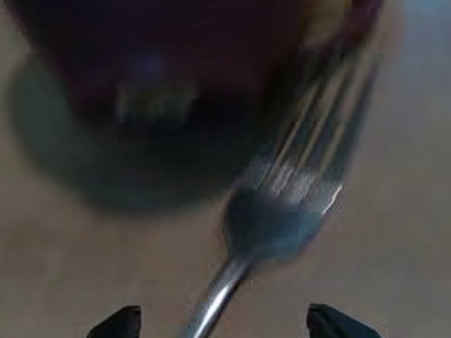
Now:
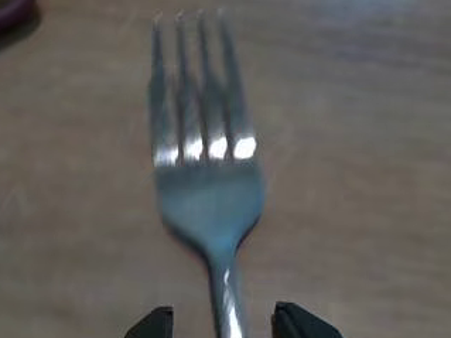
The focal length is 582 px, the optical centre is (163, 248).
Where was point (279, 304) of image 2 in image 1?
on the gripper
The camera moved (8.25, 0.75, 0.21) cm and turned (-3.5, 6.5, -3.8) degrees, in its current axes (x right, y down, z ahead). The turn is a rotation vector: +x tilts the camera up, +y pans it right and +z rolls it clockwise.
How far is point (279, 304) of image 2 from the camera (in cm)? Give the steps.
Match in image 1: it moves with the camera, so can't triangulate
Depth ≈ 11.0 cm
